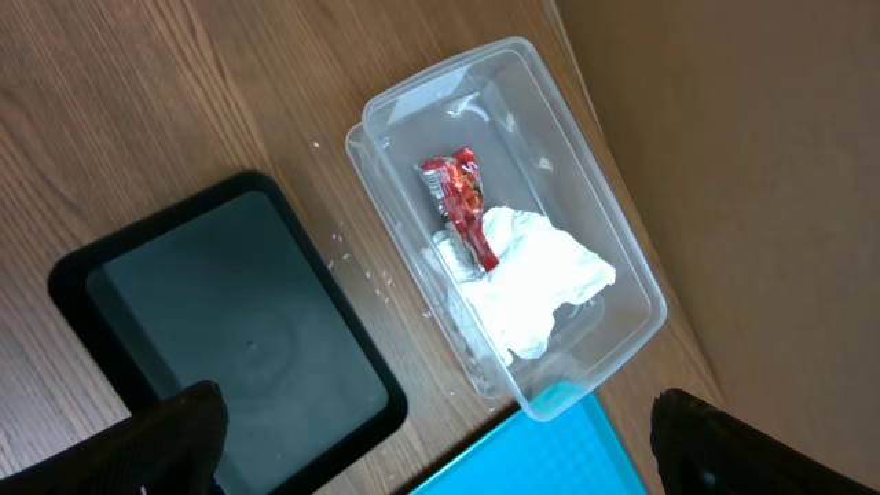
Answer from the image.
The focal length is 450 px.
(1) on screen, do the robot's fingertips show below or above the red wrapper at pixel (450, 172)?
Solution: Below.
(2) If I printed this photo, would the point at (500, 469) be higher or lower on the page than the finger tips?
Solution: Lower.
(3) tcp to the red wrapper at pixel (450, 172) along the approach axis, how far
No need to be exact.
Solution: About 387 mm.
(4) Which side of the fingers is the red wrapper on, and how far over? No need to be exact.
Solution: 8 mm right.
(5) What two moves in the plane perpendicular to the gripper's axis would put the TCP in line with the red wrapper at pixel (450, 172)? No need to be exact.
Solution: 8 mm right / 64 mm down.
